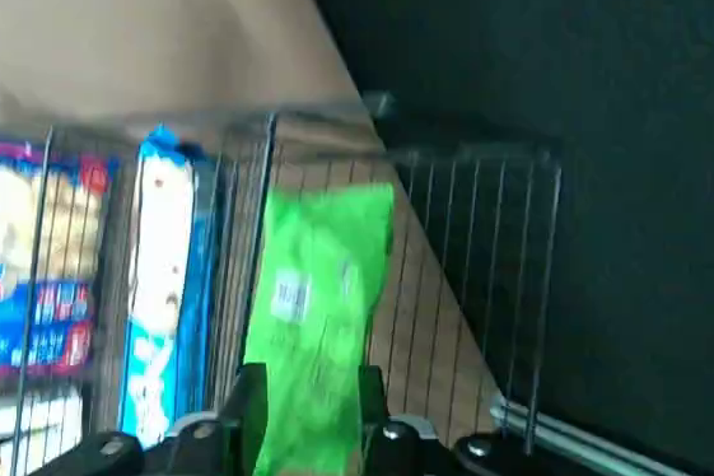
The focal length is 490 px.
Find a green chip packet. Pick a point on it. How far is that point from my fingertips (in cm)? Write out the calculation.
Where the fingertips would meet: at (311, 387), depth ≈ 15.6 cm
Green chip packet: at (318, 354), depth ≈ 17.8 cm
Forward = object depth − fingertip depth = 17.8 − 15.6 = 2.2 cm
Right of the fingertips ≈ 0.1 cm
Down from the fingertips ≈ -0.4 cm
Straight-line distance = √(forward² + right² + down²) = √(2.2² + 0.1² + (-0.4)²) = 2.2 cm
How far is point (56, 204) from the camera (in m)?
0.432
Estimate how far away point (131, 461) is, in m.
0.102
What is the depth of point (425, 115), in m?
0.669
